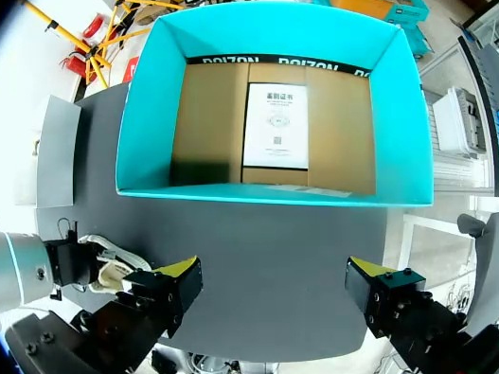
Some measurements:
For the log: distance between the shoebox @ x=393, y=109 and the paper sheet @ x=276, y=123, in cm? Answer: 20.9 cm
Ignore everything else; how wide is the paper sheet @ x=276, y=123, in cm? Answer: 11.1 cm
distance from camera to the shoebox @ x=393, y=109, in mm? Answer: 274 mm
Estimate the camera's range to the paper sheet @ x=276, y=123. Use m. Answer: 0.346 m
